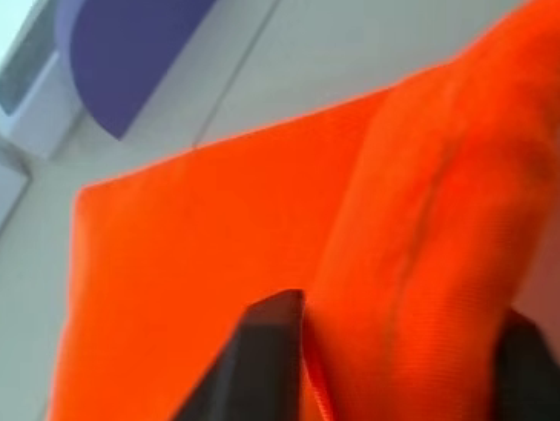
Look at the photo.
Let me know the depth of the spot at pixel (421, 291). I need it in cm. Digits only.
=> 7.4
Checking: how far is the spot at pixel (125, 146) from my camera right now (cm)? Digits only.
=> 31.7
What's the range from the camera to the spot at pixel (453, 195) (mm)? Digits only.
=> 78
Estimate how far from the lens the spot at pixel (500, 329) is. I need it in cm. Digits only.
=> 7.3
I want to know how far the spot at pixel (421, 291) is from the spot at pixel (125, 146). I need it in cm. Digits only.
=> 26.4
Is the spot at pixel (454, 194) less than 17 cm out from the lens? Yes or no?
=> Yes
